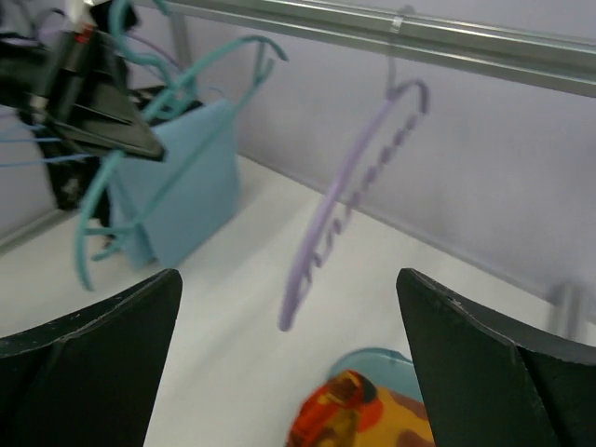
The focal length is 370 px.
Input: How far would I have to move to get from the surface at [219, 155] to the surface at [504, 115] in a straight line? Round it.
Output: roughly 20 inches
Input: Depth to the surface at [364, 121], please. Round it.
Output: roughly 30 inches
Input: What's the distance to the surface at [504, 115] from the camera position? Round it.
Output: roughly 23 inches
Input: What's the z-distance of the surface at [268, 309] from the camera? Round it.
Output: roughly 26 inches
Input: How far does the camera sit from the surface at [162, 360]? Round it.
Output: roughly 5 inches
